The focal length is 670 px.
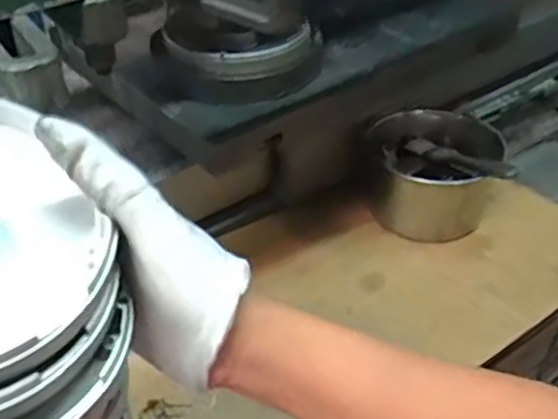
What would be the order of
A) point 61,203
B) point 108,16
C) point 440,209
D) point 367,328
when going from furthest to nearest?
point 440,209 → point 367,328 → point 108,16 → point 61,203

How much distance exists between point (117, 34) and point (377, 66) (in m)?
0.365

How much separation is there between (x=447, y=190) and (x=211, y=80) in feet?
0.853

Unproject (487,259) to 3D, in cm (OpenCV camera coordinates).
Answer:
(23.0, 5.5, 72.4)

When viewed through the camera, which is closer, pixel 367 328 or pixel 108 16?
pixel 108 16

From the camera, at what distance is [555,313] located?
2.058ft

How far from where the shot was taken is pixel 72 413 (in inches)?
10.84

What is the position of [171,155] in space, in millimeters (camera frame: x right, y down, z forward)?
(-103, -51, 661)

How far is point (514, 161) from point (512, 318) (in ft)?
1.139

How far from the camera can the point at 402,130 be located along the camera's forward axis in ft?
2.540

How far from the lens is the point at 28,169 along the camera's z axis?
321 mm

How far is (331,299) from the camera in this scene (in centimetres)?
66.5

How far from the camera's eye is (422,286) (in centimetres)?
68.2

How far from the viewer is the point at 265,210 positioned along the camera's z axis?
0.730 m

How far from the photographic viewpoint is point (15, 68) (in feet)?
1.034

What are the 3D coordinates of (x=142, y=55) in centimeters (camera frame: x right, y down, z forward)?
(-13.6, -15.2, 69.6)

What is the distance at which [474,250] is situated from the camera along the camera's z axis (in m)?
0.737

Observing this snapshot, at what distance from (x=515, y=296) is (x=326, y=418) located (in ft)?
1.334

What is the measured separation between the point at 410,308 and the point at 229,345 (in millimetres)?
384

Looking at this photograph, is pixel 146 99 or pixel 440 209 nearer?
pixel 146 99

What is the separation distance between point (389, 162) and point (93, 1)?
0.447 m

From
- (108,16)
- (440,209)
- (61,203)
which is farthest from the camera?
(440,209)

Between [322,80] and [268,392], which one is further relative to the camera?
[322,80]
